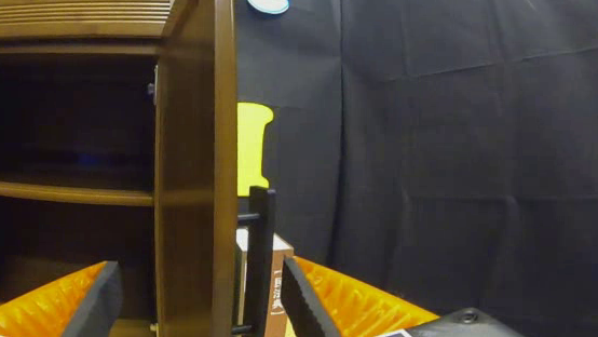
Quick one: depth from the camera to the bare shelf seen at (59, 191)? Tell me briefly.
15.1in.
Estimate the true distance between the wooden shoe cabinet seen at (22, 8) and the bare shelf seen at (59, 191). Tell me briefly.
Estimated: 11.9in.
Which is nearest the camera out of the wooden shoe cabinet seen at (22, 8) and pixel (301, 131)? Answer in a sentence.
The wooden shoe cabinet seen at (22, 8) sits closer.
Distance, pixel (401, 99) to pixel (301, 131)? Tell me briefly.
13.4in or so.
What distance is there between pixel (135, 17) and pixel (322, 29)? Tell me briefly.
Best guess: 34.9in.
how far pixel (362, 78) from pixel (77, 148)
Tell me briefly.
About 35.0in.
